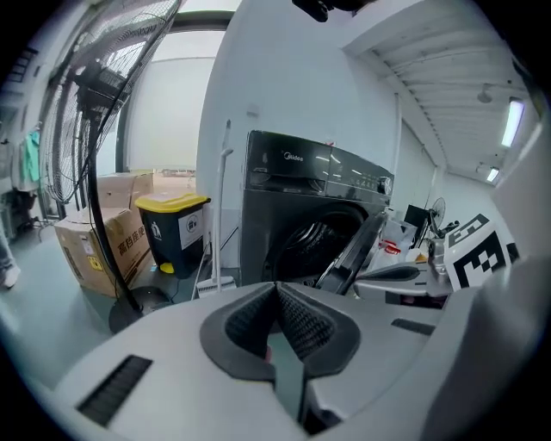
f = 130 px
> What's the range from the camera to the machine @ (311, 199)? Roughly is fine. Spell it out.
Three hundred thirty-seven millimetres
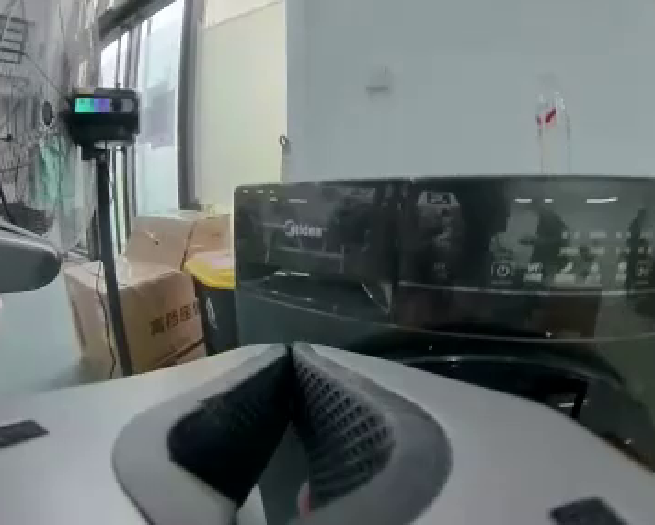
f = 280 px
> What's the range from the camera to the door @ (527, 373)? Roughly is fine. Spell it out.
Two hundred forty-eight millimetres
